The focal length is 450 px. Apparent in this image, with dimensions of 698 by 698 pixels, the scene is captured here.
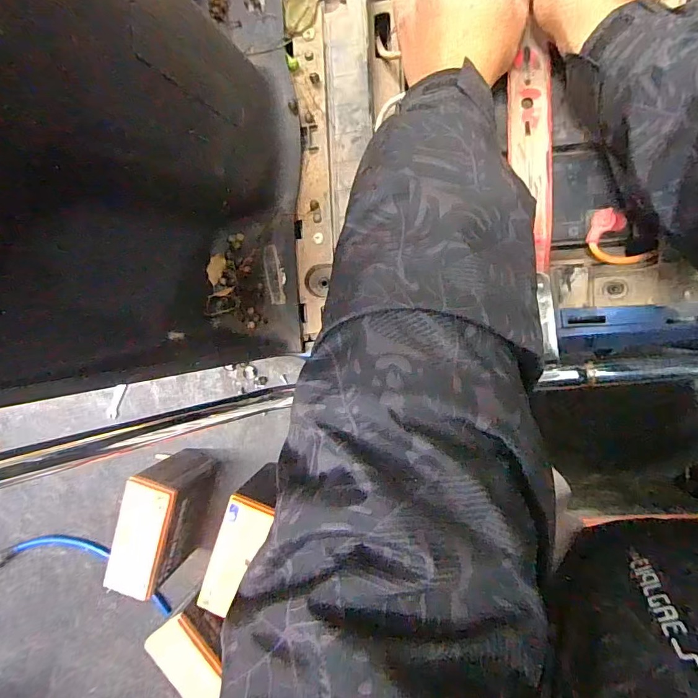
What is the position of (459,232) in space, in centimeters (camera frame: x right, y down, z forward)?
(5.7, -6.0, 22.8)

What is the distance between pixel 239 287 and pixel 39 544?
0.78 metres

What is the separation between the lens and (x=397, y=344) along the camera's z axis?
19.9cm

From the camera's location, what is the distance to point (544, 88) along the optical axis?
1.217 feet

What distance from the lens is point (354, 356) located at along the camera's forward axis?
19.9 cm

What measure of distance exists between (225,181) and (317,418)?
299 mm

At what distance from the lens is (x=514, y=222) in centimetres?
25.6

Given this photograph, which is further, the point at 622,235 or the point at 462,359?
the point at 622,235

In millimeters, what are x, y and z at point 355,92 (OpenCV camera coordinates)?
(6, -234, 408)

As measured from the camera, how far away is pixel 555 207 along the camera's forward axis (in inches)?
15.11

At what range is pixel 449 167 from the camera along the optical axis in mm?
251

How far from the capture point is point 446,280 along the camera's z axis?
214mm

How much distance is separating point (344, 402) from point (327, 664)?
92 mm

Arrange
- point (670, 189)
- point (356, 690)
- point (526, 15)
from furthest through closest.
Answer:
point (526, 15), point (670, 189), point (356, 690)

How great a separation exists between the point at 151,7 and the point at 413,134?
0.21 metres

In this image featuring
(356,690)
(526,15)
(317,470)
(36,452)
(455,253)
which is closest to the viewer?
(356,690)

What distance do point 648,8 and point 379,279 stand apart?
26.3 centimetres

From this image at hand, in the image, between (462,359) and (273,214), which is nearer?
(462,359)

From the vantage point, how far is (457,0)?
12.50 inches

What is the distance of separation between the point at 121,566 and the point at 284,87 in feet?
2.23

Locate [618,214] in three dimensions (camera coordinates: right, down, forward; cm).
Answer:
(22.4, -11.2, 37.1)

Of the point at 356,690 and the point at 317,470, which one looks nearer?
the point at 356,690

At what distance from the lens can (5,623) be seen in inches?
34.44
